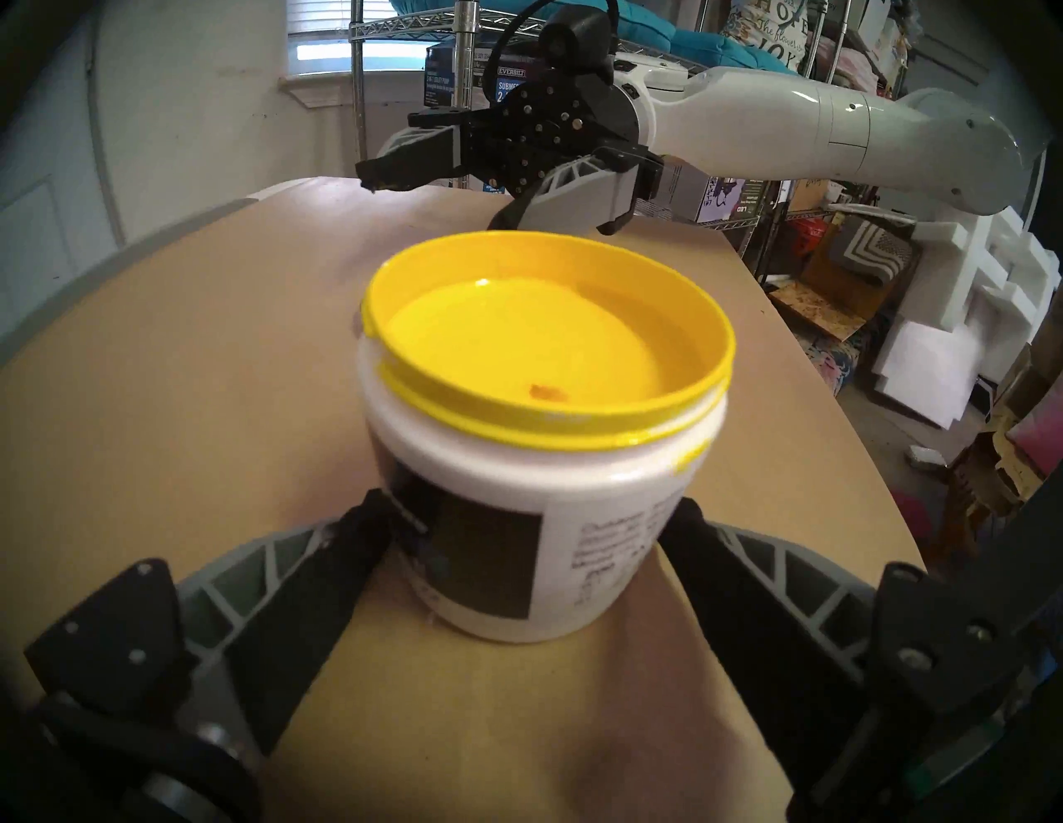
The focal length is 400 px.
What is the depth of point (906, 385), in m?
1.581
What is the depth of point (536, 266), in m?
0.098
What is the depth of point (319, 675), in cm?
8.6
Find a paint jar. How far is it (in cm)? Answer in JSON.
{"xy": [529, 441], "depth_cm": 5.5}
